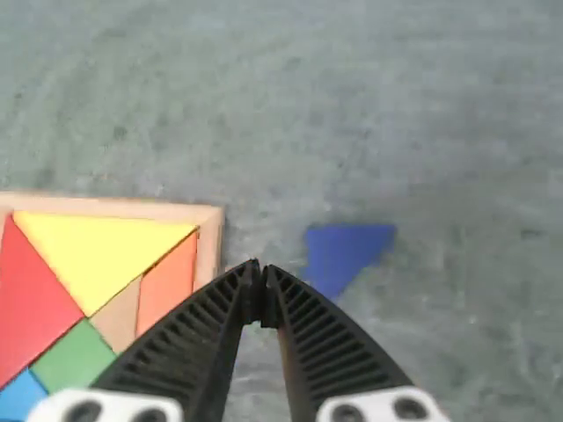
What's the front-to-back distance from the spot at pixel (242, 406) to the spot at pixel (195, 38), relative to the camera? [cm] Answer in a sentence. Depth difference is 3 cm.
What's the front-to-back distance from the spot at pixel (45, 318) to the spot at pixel (533, 57), relative to the camera? [cm] Answer in a sentence. Depth difference is 3 cm.
Range to the spot at pixel (70, 114)? [cm] Answer in a sentence. The depth is 22 cm.
